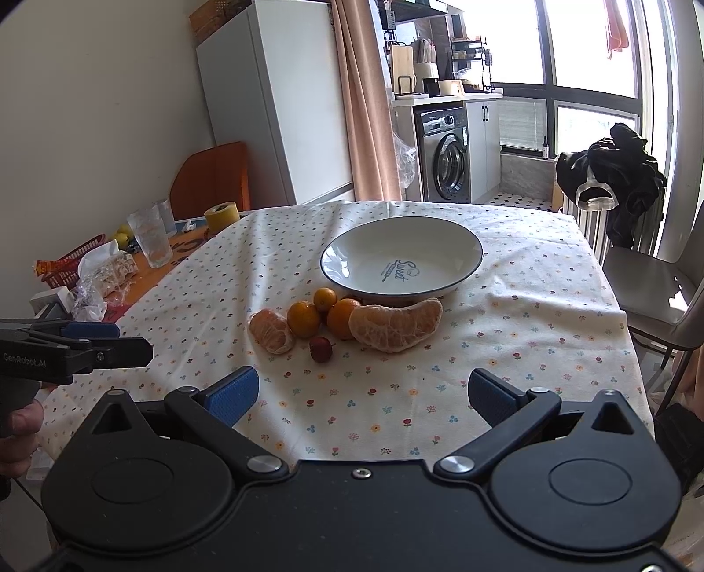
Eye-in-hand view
### In this wrist-camera image, is the yellow tape roll farther from the camera than the white bowl at [399, 259] or closer to it?
farther

### Does the big peeled wedge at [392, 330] have a width smaller than 9cm?
Yes.

### Taking the big peeled wedge as the fixed target, in which direction, right or left, must the yellow tape roll travel within the frame?
right

